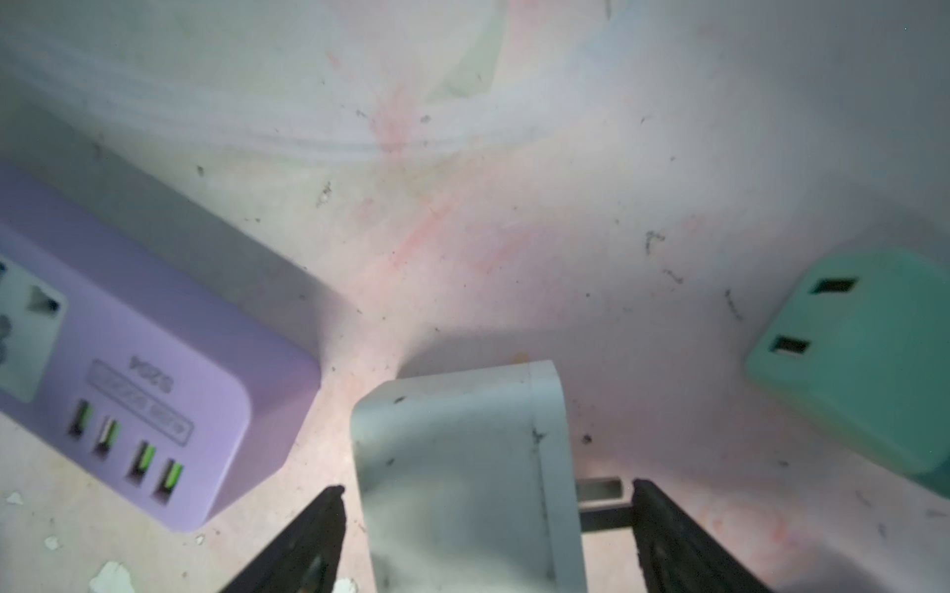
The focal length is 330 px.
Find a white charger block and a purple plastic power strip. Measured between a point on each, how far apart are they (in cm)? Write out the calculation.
White charger block: pixel (460, 439), depth ~ 8.4 cm
Purple plastic power strip: pixel (173, 396), depth ~ 9.4 cm
Offset across the image ~ 8.2 cm
Depth offset = 9.4 - 8.4 = 1.0 cm
Straight-line distance = sqrt(offset across the image**2 + depth offset**2) = sqrt(8.2**2 + 1.0**2) = 8.3 cm
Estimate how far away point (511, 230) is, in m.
0.111
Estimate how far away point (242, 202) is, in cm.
12.0
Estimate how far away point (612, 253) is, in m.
0.108
